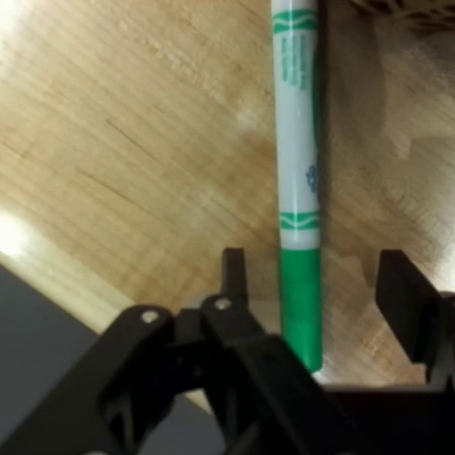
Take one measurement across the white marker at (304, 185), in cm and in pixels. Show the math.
Actual size ≈ 1.5 cm
Opposite edges: (277, 187), (320, 185)
Apparent size = √((320 - 277)² + (187 - 185)²) = 43 px
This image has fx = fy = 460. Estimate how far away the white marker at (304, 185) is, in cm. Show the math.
Distance = focal length · actual size / apparent size = 460 · 1.5 / 43 = 16.0 cm
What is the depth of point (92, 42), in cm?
17.1
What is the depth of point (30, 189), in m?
0.182
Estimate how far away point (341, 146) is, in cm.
17.3
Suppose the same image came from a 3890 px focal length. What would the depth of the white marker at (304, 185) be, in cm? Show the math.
Distance = focal length · actual size / apparent size = 3890 · 1.5 / 43 = 135.7 cm
